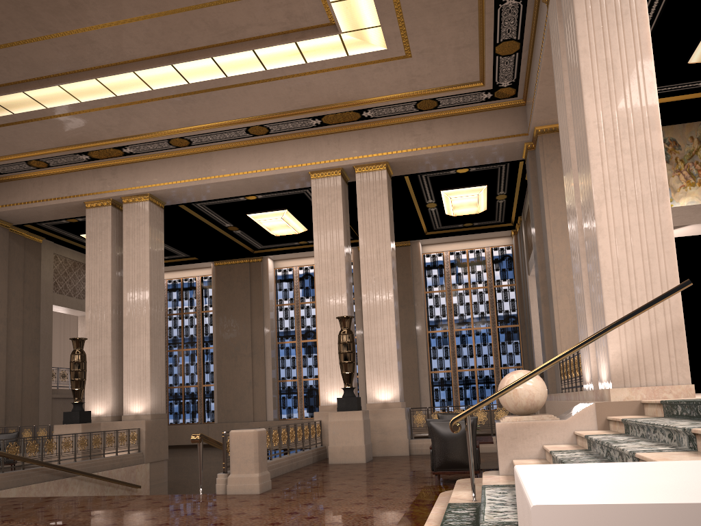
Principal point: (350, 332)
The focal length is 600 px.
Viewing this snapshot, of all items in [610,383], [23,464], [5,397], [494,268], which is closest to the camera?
[610,383]

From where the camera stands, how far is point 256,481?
7.66 meters

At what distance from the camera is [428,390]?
19.3 m

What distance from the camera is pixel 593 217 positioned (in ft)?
19.9

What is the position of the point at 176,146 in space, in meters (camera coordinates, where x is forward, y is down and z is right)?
(14.05, -4.32, -4.04)

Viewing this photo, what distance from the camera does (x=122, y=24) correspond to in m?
9.91

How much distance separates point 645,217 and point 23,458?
31.3 feet

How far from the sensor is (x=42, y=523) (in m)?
6.20

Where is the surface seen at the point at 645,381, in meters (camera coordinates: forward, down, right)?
(5.75, 0.47, 2.81)

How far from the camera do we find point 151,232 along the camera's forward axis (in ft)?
47.7

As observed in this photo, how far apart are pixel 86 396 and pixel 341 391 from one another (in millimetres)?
6214

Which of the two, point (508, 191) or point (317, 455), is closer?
point (317, 455)

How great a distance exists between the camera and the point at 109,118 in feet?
41.7

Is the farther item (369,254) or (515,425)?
(369,254)

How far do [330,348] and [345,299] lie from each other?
1.12 metres

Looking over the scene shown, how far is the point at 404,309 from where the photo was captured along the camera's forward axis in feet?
64.5

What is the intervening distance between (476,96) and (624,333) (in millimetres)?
8160

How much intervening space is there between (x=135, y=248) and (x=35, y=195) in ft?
10.1

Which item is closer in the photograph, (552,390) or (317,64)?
(317,64)

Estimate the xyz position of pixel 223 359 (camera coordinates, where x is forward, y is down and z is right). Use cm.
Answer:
(2087, 93, -439)

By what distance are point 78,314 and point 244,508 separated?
51.1ft

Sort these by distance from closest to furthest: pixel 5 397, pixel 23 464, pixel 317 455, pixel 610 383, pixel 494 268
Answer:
pixel 610 383, pixel 23 464, pixel 317 455, pixel 5 397, pixel 494 268

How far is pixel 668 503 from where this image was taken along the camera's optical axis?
1.23 meters
